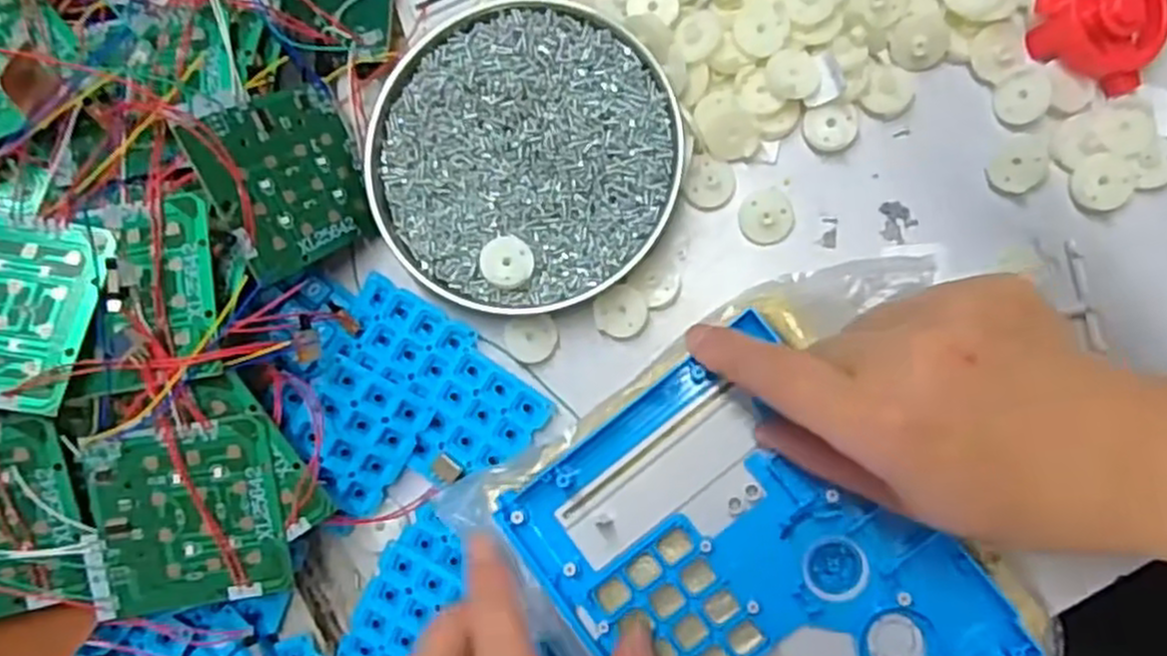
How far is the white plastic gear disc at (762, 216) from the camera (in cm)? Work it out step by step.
Opposite edges: (766, 188), (766, 246)
True span ≈ 2.5 cm
Span in pixels = 246 − 188 = 58 px
Focal length ≈ 790 px
Distance = focal length × true span ÷ span in pixels = 790 × 2.5 ÷ 58 = 34.1 cm
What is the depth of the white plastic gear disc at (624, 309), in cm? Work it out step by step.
Opposite edges: (622, 284), (622, 341)
True span ≈ 2.5 cm
Span in pixels = 341 − 284 = 57 px
Distance = focal length × true span ÷ span in pixels = 790 × 2.5 ÷ 57 = 34.6 cm
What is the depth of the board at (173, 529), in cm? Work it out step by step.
Opposite edges: (94, 530), (279, 496)
True span ≈ 7.3 cm
Span in pixels = √((279 − 94)² + (530 − 496)²) = 188 px
Distance = focal length × true span ÷ span in pixels = 790 × 7.3 ÷ 188 = 30.7 cm
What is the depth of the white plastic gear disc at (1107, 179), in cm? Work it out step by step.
Opposite edges: (1068, 182), (1137, 182)
True span ≈ 2.8 cm
Span in pixels = 1137 − 1068 = 69 px
Distance = focal length × true span ÷ span in pixels = 790 × 2.8 ÷ 69 = 32.1 cm
